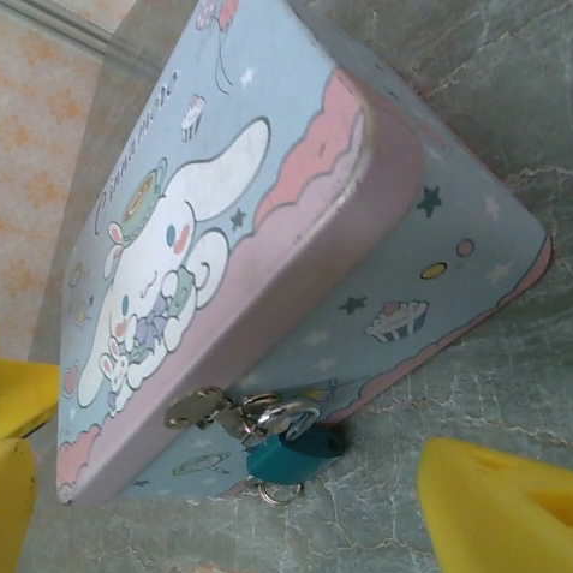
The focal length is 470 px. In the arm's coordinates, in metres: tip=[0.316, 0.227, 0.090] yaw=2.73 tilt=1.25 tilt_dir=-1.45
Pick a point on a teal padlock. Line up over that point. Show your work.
Teal padlock: at (293, 453)
Going straight down, the gripper lands at: (452, 481)
Offset right in the picture ≈ -0.041 m
Offset up in the picture ≈ 0.011 m
Picture right, in the arm's axes = (cos(yaw), sin(yaw)) = (cos(2.73), sin(2.73)) = (-0.916, 0.400)
Picture up, in the arm's axes = (-sin(yaw), cos(yaw)) = (-0.400, -0.916)
Move = offset right × picture right + offset up × picture up = -0.041 × (-0.916, 0.400) + 0.011 × (-0.400, -0.916) = (0.033, -0.026) m
Target = tip + move = (0.316, 0.227) + (0.033, -0.026) = (0.349, 0.201) m
Length of the move = √(0.033² + (-0.026)²) = 0.042 m
Lined up before moving (within 0.02 m)? 0.042 ≥ 0.02, so no
